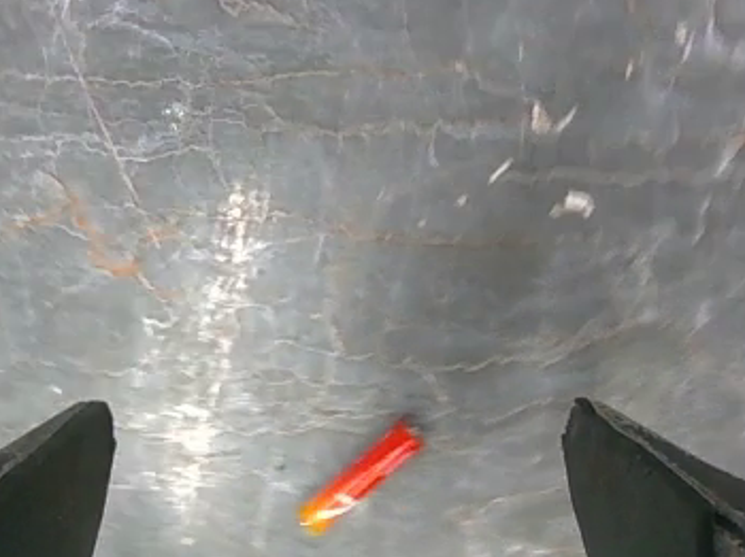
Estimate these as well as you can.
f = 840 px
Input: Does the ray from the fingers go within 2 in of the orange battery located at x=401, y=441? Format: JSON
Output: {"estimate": false}
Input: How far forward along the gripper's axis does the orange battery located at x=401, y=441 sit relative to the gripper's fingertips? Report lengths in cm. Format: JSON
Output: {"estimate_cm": 4.5}
